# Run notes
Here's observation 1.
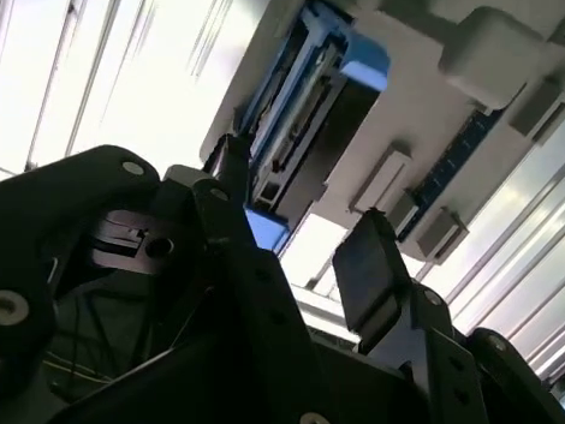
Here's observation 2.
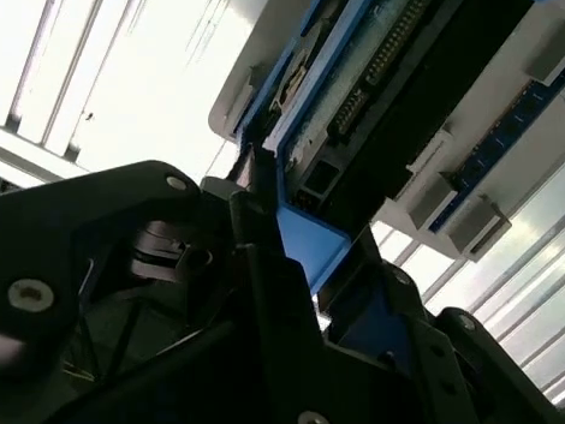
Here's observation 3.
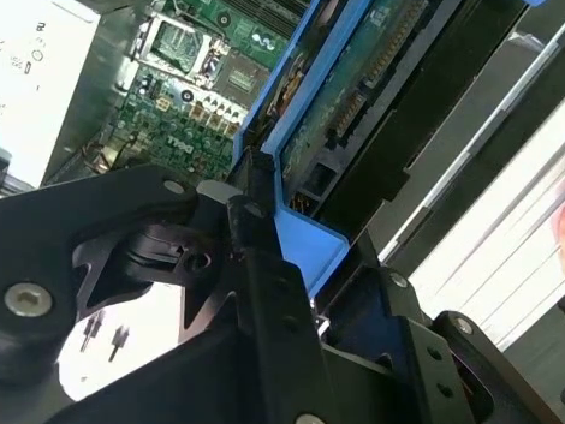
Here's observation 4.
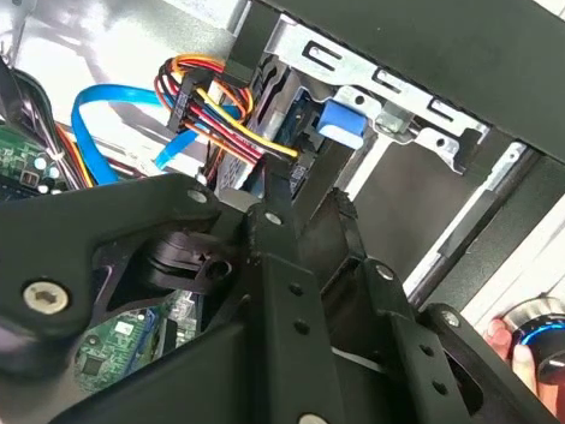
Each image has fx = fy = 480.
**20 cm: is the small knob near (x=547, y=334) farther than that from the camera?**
Yes.

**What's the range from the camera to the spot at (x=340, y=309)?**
11.8 cm.

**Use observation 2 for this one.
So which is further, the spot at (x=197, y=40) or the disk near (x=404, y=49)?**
The spot at (x=197, y=40).

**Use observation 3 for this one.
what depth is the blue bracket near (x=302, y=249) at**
12.1 cm.

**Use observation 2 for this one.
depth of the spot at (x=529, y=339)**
40.0 cm.

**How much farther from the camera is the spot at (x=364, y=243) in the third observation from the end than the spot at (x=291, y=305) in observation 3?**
5.7 cm.

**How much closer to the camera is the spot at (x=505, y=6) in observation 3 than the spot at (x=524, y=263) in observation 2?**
25.5 cm.

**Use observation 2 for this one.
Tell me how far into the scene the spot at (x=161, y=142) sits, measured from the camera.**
31.3 cm.

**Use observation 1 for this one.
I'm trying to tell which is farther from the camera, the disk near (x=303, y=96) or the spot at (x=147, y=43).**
The spot at (x=147, y=43).

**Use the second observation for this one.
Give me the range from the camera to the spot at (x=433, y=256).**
35.9 cm.

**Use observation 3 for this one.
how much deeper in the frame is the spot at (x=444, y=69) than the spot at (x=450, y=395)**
3.0 cm.

